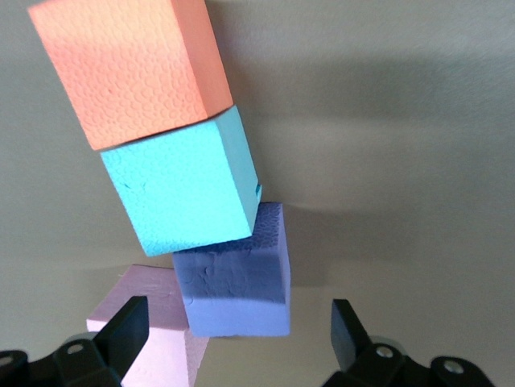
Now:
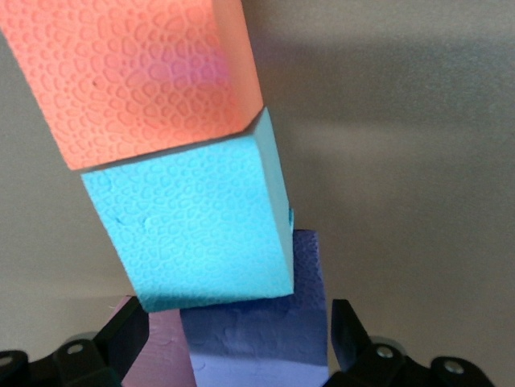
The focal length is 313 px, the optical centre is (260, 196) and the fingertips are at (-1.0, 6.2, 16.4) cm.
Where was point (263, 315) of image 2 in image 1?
[233, 255]
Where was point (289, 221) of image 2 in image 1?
[256, 191]
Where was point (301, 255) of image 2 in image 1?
[265, 218]
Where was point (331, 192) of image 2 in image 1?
[290, 171]
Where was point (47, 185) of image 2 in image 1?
[69, 173]
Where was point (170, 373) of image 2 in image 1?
[169, 314]
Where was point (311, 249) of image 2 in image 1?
[274, 214]
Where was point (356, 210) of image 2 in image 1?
[311, 185]
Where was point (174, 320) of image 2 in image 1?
[171, 280]
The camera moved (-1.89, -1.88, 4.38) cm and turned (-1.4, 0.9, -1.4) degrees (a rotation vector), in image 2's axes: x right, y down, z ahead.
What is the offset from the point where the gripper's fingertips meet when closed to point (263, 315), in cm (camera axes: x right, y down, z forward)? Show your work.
Same point in image 1: (233, 255)
Lens distortion: small
Without the rotation = (233, 255) rotated by (1.4, -0.9, 1.4) degrees = (227, 246)
Parallax in y = 246 - 315 = -69 px
Pixels from centre = 246 - 196 = 50 px
Depth = (focal length * move down - pixels from centre * move ahead) / parallax = (313 * (-1.88) - 50 * 4.38) / (-69) = (-588.44 - 219) / (-69) = -807.44 / (-69) = 11.7 cm
Right of the camera = (x - centre x) * depth / focal length = (263 - 260) * 11.7 / 313 = 0.1 cm
Down from the camera = (y - centre y) * depth / focal length = (315 - 196) * 11.7 / 313 = 4.4 cm
Offset = (right, down, depth) - fingertips = (0.1, 4.4, 11.7) - (-1.0, 6.2, 16.4) = (1.1, -1.8, -4.7) cm
Between the fingers? no
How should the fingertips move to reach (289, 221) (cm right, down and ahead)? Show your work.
Same point in image 1: (256, 191)
Lens distortion: small
Without the rotation = (256, 191) rotated by (1.4, -0.9, 1.4) degrees = (251, 183)
Parallax in x = 251 - 289 = -38 px
Pixels from centre = 251 - 260 = -9 px
Depth = (focal length * move right - pixels from centre * move ahead) / parallax = (313 * (-1.89) - (-9) * 4.38) / (-38) = (-591.57 - (-39.42)) / (-38) = -552.15 / (-38) = 14.5 cm
Right of the camera = (x - centre x) * depth / focal length = (289 - 260) * 14.5 / 313 = 1.3 cm
Down from the camera = (y - centre y) * depth / focal length = (221 - 196) * 14.5 / 313 = 1.2 cm
Offset = (right, down, depth) - fingertips = (1.3, 1.2, 14.5) - (-1.0, 6.2, 16.4) = (2.3, -5.0, -1.9) cm
Between the fingers? no
